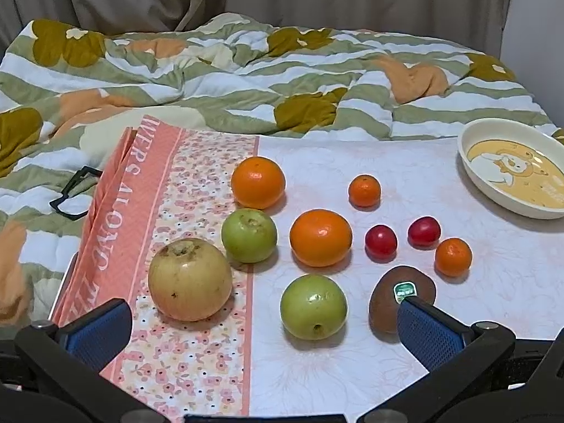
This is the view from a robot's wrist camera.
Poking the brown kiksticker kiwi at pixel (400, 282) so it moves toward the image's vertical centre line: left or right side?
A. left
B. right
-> B
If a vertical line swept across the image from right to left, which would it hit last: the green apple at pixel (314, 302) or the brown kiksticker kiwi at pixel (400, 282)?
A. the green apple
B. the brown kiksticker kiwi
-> A
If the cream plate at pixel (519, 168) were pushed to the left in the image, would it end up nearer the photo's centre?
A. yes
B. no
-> A
